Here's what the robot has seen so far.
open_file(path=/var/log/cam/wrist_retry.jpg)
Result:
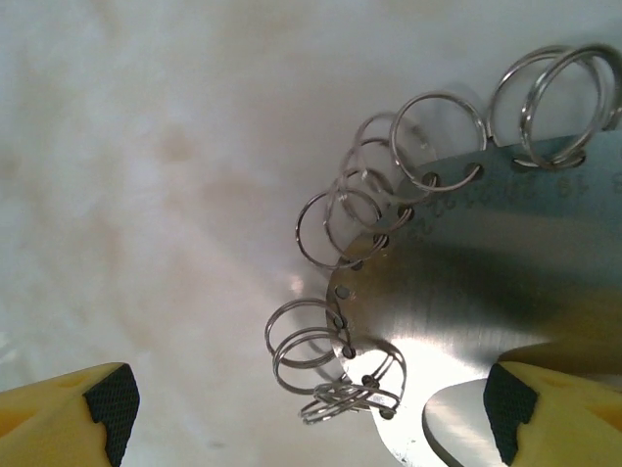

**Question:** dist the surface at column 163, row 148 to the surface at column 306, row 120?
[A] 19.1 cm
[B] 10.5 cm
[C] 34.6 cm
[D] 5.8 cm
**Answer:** [D]

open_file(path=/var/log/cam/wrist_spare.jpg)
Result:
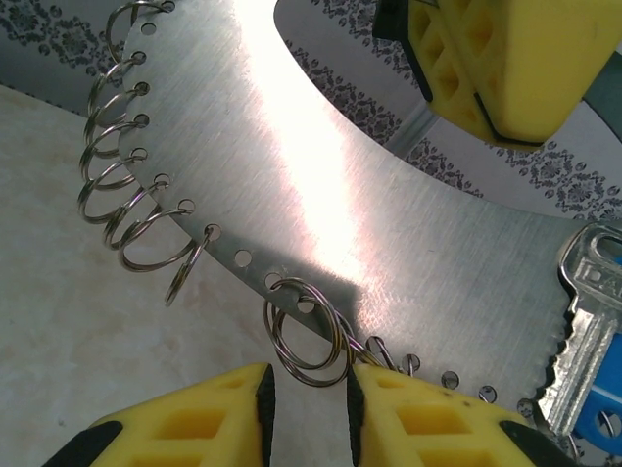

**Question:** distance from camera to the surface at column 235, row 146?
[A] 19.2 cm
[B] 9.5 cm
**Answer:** [B]

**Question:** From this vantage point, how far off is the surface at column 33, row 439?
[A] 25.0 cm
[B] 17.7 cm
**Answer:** [A]

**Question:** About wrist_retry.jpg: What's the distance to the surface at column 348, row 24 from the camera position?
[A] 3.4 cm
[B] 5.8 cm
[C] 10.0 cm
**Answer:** [C]

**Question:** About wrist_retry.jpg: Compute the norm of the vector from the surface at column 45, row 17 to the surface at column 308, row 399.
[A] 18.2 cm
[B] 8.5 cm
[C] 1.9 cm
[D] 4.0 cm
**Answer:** [A]

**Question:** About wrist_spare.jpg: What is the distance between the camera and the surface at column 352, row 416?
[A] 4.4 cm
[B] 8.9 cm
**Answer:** [B]

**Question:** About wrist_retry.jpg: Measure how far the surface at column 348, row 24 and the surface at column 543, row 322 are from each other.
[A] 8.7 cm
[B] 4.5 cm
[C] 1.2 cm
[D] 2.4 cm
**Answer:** [A]

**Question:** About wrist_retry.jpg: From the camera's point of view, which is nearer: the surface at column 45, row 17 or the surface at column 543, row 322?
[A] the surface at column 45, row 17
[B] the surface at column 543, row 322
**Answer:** [B]

